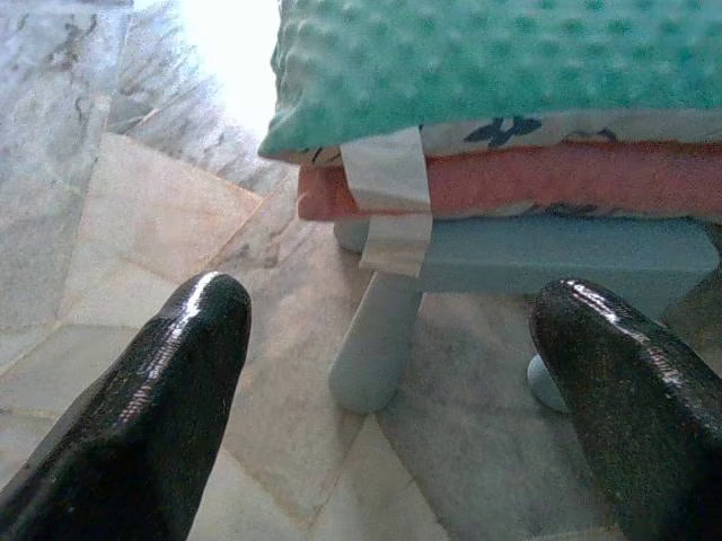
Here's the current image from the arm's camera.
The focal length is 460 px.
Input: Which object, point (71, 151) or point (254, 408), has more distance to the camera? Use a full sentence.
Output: Seen from the camera, of point (71, 151) and point (254, 408) the further one is point (71, 151).
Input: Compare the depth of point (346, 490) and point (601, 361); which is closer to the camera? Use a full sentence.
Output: Looking at point (346, 490) and point (601, 361), the camera sits closer to point (601, 361).
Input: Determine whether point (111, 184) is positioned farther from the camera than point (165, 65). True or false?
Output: false
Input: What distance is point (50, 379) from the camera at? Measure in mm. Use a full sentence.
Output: The distance between the lens and point (50, 379) is 567 mm.
